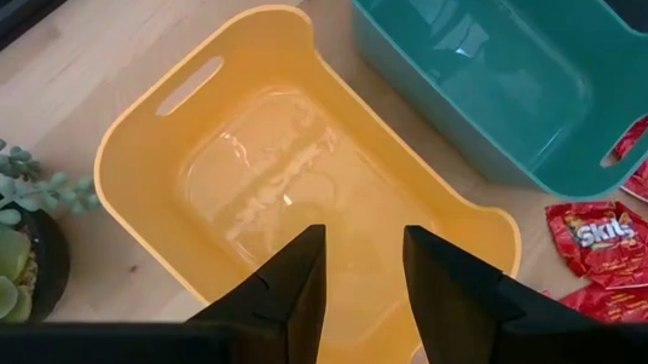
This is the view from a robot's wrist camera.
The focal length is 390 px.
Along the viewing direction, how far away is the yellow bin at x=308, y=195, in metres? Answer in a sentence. The camera is 0.274 meters from the yellow bin at x=308, y=195.
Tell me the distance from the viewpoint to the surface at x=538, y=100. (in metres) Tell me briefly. 0.291 meters from the camera.
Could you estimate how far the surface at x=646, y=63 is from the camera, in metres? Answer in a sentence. That's 0.236 meters.
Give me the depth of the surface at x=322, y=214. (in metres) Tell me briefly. Approximately 0.273 meters.
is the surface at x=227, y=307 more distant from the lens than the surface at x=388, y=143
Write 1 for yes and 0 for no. 0
